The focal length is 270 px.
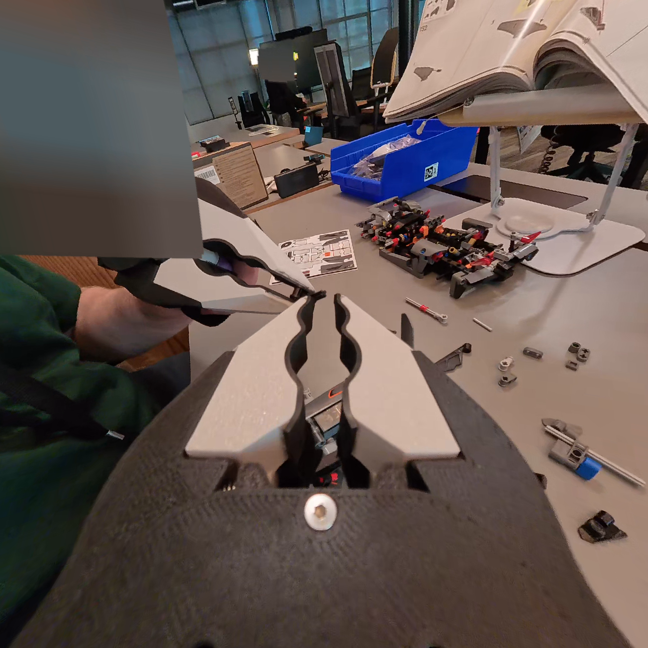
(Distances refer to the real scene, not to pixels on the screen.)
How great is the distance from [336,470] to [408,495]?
0.588ft

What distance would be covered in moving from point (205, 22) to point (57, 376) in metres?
7.22

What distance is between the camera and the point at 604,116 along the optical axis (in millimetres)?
278

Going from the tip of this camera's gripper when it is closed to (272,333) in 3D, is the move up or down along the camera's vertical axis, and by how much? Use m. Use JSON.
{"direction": "down", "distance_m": 0.018}

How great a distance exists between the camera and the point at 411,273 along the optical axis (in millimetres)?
406

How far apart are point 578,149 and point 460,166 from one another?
1944 millimetres

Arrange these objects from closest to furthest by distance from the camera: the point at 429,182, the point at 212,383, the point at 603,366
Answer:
the point at 212,383
the point at 603,366
the point at 429,182

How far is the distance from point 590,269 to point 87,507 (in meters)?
0.57

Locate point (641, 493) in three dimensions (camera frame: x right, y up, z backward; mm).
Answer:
(208, -111, -178)

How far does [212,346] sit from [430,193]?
0.57m

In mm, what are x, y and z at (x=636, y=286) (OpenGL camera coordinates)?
(352, 42, -306)

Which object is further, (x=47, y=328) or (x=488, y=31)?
(x=488, y=31)

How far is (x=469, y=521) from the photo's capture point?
0.05m

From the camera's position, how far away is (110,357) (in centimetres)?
34.1

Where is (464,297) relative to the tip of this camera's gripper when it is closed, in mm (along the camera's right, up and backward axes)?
(180, 19, -195)

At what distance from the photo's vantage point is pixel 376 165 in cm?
64.1

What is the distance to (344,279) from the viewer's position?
43.2 cm

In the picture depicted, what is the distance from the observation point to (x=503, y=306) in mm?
324

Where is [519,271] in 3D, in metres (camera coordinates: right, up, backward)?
(0.262, 0.071, -0.364)

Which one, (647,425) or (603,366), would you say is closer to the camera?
(647,425)

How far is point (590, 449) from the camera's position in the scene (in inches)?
7.93

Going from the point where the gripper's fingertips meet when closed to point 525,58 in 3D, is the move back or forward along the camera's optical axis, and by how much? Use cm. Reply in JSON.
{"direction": "forward", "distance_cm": 14.5}

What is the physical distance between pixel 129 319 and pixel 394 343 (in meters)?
0.30

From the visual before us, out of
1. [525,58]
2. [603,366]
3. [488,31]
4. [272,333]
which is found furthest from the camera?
[488,31]

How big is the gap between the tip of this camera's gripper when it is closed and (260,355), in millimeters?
69

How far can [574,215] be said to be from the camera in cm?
42.7
